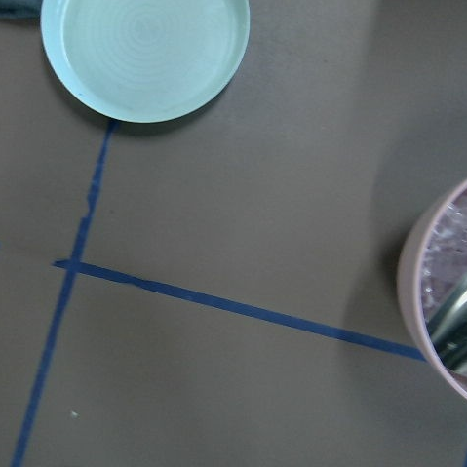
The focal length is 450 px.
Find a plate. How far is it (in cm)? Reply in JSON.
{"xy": [138, 59], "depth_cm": 41.9}
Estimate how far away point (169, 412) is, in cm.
41.3
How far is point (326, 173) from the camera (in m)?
0.42
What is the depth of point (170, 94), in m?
0.42
